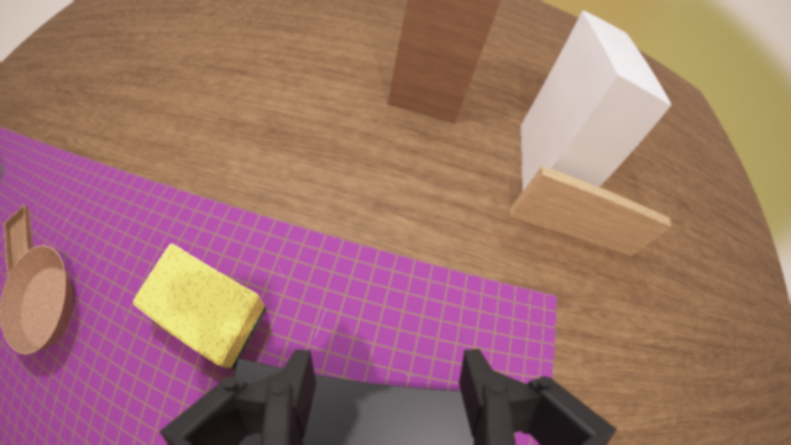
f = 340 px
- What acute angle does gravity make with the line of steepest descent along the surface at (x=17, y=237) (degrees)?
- 89°
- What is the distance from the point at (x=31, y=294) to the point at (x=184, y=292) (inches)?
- 8.1in
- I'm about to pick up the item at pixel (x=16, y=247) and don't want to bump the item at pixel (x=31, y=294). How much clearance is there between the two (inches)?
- 0.4in
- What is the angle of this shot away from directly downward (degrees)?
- 32°
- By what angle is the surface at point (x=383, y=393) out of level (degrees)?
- 0°
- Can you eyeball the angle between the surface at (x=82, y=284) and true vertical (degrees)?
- 90°
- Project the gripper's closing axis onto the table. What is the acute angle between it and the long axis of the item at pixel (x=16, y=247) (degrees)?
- 47°
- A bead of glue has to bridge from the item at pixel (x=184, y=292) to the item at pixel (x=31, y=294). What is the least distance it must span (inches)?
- 3.2in
